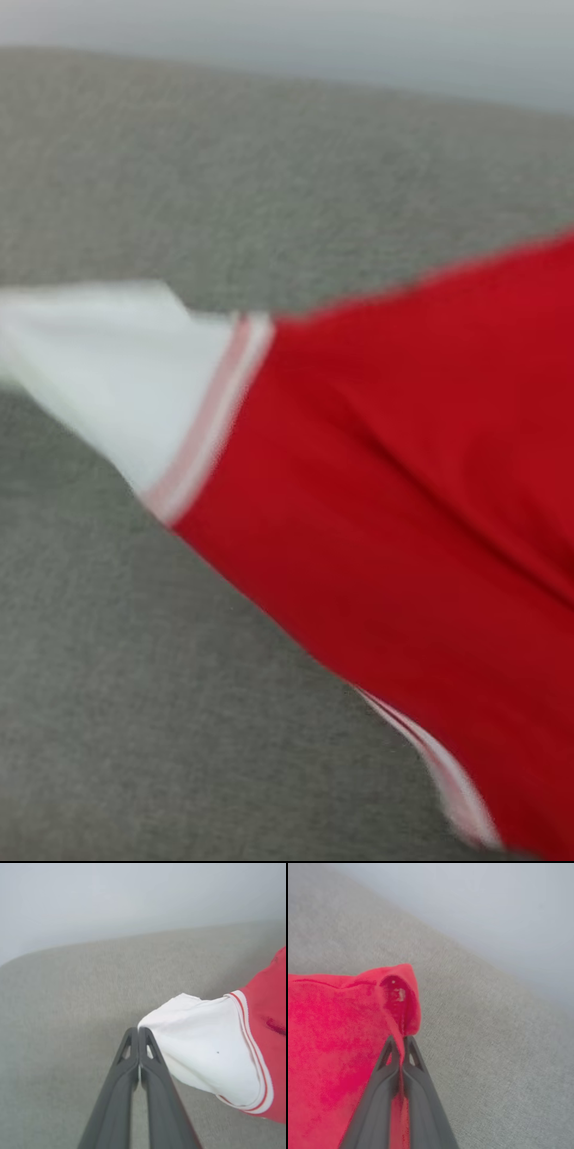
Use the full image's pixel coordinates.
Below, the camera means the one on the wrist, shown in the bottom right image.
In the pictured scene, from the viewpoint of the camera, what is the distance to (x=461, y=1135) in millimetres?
204

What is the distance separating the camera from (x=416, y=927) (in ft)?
0.882

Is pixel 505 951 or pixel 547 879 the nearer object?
pixel 547 879

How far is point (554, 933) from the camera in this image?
0.333 m

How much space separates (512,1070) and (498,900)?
25.4 cm

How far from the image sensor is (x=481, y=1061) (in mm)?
230

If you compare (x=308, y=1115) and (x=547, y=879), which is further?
(x=547, y=879)

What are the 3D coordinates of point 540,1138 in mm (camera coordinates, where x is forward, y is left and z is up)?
(224, -114, -140)

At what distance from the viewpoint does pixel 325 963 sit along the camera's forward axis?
21.8cm

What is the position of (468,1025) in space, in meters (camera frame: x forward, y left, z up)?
(0.239, -0.043, -0.022)

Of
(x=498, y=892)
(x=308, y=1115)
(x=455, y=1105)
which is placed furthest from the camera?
(x=498, y=892)

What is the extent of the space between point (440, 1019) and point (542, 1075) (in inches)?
5.22

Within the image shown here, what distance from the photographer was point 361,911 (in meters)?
0.257

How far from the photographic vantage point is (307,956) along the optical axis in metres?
0.216

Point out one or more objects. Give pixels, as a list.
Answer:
- garment (398,994)

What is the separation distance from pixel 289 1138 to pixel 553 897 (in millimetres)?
408

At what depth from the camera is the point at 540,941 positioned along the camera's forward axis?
357 mm

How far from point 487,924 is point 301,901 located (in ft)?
1.001
